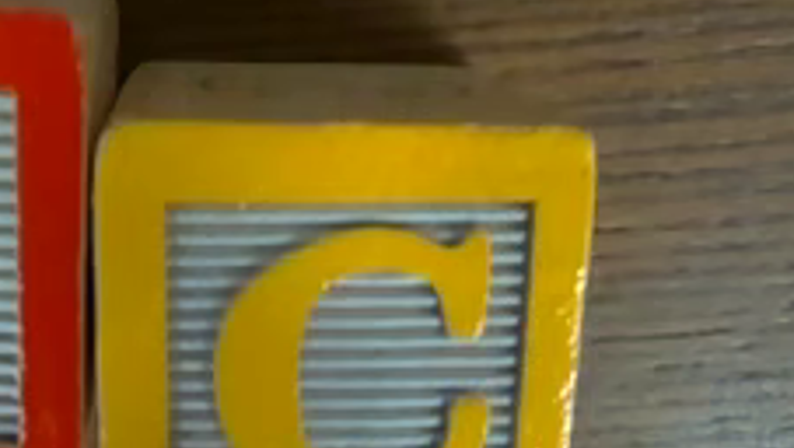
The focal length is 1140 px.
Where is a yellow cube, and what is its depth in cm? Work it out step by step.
Pixel: (337, 229)
Endpoints: (99, 322), (578, 322)
Size in the image = 578 - 99 = 479 px
Actual size: about 2.9 cm
Depth = focal length * actual size / size in the image = 1140 * 2.9 / 479 = 6.9 cm
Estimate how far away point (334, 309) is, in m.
0.070
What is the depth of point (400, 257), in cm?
6.8
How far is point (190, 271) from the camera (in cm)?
6.8
